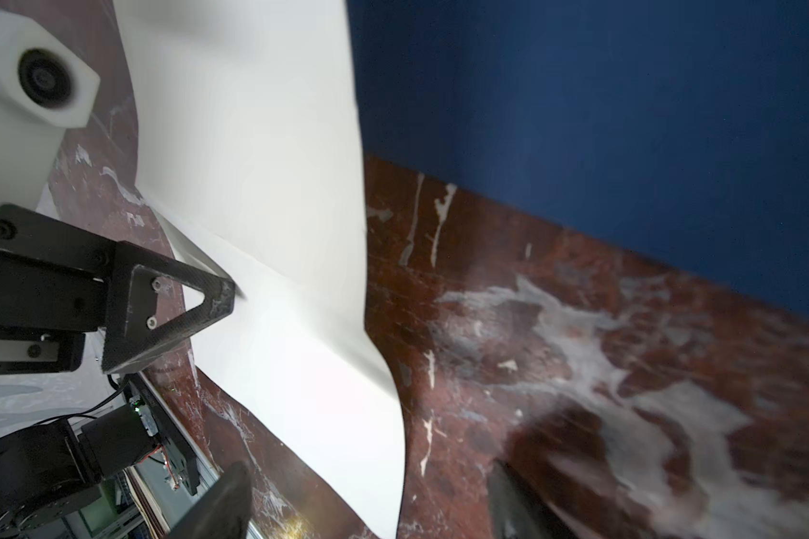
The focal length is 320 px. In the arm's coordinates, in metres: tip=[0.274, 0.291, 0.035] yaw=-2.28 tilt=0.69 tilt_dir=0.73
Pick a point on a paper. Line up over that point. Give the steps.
Paper: pixel (248, 176)
Where the gripper would land: (420, 416)
Gap right in the picture ≈ -0.090 m
Gap up in the picture ≈ 0.072 m
Picture right, in the arm's axes = (cos(yaw), sin(yaw)) = (cos(-2.28), sin(-2.28)) = (-0.651, -0.759)
Picture up, in the arm's axes = (-sin(yaw), cos(yaw)) = (0.759, -0.651)
Move = gap right × picture right + gap up × picture up = -0.090 × (-0.651, -0.759) + 0.072 × (0.759, -0.651) = (0.113, 0.021) m
New position = tip + move = (0.274, 0.291) + (0.113, 0.021) = (0.387, 0.312) m
Distance to move = √(0.113² + 0.021²) = 0.115 m
Already lined up (within 0.02 m)? 0.115 ≥ 0.02, so no
